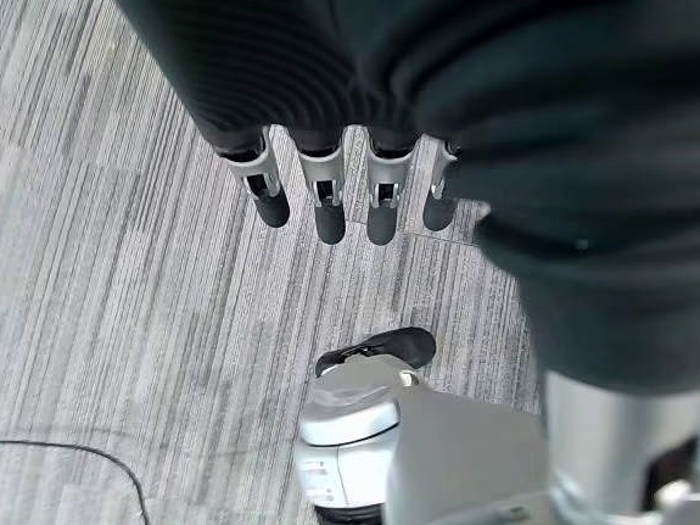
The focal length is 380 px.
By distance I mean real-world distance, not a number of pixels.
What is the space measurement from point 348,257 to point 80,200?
39.5cm

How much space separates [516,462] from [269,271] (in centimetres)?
46.0

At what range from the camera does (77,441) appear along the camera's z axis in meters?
0.519

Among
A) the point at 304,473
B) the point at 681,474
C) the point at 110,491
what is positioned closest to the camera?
the point at 681,474

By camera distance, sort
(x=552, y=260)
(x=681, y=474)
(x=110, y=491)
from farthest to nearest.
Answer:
(x=110, y=491)
(x=681, y=474)
(x=552, y=260)

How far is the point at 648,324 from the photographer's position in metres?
0.065

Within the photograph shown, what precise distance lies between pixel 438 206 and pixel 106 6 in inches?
28.74

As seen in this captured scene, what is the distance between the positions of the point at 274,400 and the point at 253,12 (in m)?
0.540

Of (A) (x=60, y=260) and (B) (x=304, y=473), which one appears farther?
(A) (x=60, y=260)

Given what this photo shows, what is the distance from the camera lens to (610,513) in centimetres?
10.0

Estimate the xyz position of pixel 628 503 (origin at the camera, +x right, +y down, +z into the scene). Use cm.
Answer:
(7.5, 6.5, 9.6)

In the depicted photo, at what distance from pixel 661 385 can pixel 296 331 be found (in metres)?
0.513

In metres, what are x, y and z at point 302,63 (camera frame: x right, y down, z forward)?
(-0.009, -0.037, 0.075)

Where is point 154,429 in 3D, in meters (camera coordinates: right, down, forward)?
(-0.271, 0.232, 0.526)

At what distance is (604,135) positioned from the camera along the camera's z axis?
0.052 m

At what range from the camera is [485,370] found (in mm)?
560

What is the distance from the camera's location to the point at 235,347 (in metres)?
0.550

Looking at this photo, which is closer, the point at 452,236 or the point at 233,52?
the point at 233,52

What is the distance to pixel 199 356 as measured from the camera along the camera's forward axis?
545 millimetres

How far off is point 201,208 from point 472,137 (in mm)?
572

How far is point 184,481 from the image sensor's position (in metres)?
0.517

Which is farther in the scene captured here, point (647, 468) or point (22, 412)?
point (22, 412)

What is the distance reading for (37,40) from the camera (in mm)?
617
